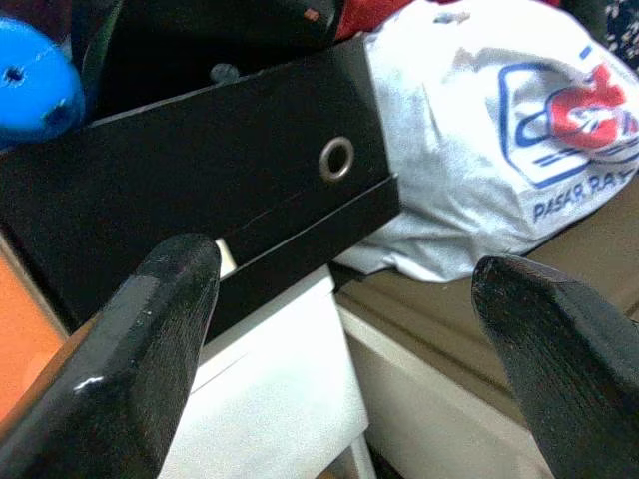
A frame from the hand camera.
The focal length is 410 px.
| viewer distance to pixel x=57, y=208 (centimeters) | 17 |
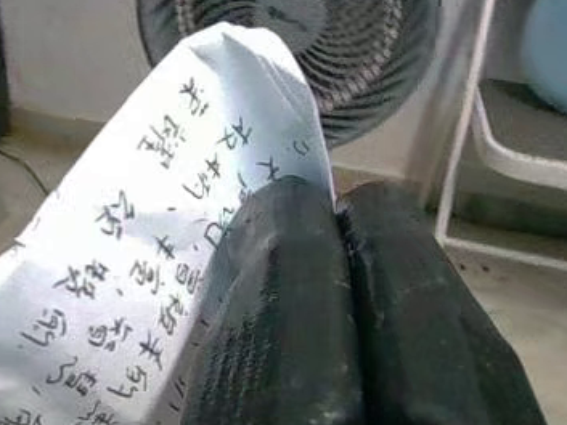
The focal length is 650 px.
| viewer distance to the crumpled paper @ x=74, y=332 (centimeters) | 9 |
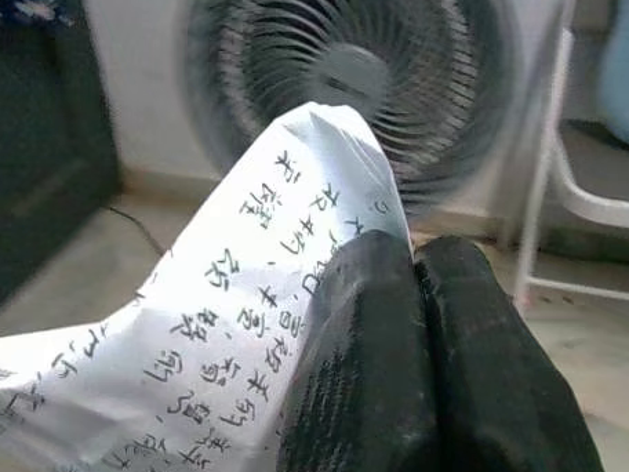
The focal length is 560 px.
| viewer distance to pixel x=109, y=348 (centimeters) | 9 |
